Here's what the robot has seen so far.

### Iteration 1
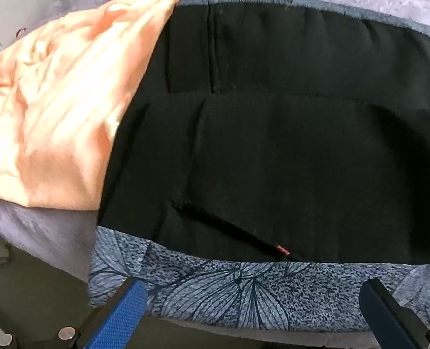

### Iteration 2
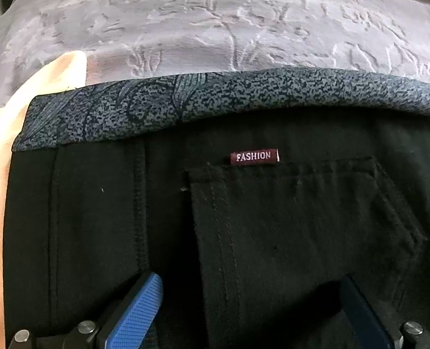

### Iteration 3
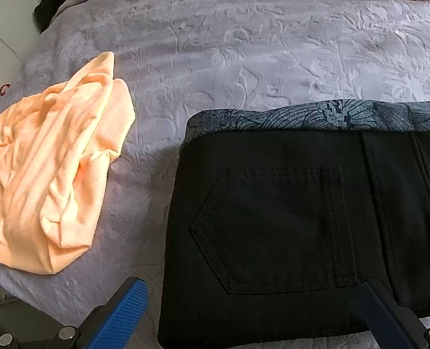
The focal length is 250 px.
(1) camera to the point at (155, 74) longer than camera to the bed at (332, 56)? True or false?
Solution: True.
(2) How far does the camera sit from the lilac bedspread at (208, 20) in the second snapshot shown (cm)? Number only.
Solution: 19.9
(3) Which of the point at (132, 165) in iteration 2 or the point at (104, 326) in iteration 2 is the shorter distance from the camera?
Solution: point at (104, 326) in iteration 2
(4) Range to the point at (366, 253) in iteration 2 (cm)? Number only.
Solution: 10.3
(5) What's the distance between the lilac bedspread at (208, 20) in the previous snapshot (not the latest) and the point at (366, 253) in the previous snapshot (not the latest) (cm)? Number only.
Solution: 21.7
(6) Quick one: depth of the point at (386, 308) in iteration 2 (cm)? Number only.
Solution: 6.9
